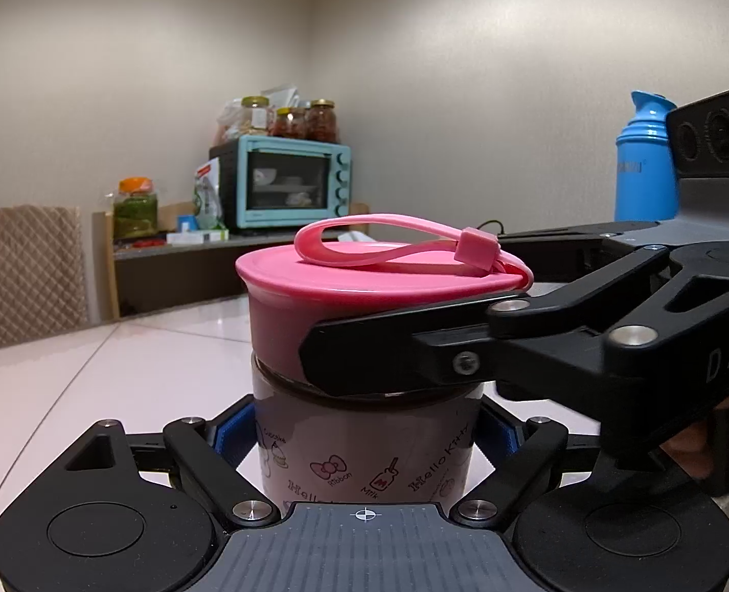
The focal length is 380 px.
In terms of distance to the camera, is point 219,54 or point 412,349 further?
point 219,54

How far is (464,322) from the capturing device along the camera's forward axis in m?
0.08

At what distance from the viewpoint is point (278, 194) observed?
46.33 inches

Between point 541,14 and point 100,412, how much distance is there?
124.3 cm

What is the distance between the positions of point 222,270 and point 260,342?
1204 mm

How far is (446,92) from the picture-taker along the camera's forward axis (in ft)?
3.36

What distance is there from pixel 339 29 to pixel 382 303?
1.57m

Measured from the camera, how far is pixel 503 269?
4.48 inches

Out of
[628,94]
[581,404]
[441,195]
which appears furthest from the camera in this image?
[441,195]

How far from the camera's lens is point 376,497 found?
0.10 metres

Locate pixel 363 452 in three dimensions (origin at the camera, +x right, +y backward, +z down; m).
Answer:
(0.000, -0.096, 0.041)

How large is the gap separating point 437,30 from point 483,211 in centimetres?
62.1

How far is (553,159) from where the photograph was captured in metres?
0.86

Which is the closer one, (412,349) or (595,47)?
(412,349)

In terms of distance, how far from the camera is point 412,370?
87 mm

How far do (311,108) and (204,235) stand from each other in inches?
24.31

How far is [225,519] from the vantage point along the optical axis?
0.06m

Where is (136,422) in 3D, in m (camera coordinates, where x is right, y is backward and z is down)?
(-0.173, -0.242, 0.095)

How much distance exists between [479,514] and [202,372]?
32.9cm

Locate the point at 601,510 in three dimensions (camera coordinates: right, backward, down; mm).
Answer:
(43, -51, 38)

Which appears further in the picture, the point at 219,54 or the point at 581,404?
the point at 219,54

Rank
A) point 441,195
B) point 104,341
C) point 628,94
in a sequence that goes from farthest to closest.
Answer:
point 441,195 > point 628,94 > point 104,341

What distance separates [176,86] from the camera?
3.448 feet
